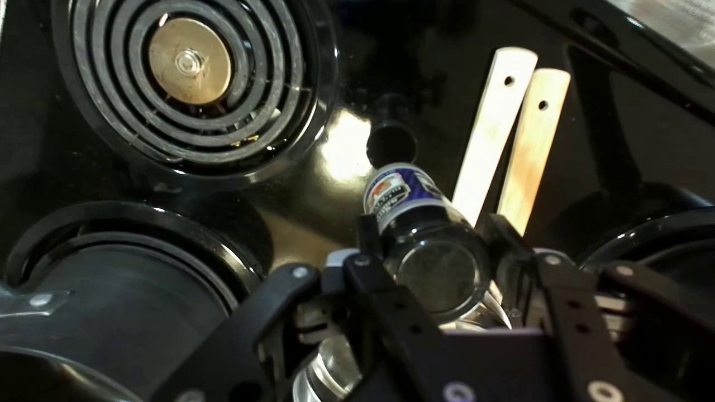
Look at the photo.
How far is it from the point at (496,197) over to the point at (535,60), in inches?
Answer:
3.9 in
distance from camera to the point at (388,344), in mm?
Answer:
86 mm
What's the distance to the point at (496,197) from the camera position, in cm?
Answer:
31.0 cm
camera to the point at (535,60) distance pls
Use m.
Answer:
0.261 m
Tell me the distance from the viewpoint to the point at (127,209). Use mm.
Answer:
317 mm
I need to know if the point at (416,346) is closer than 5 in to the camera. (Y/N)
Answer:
Y
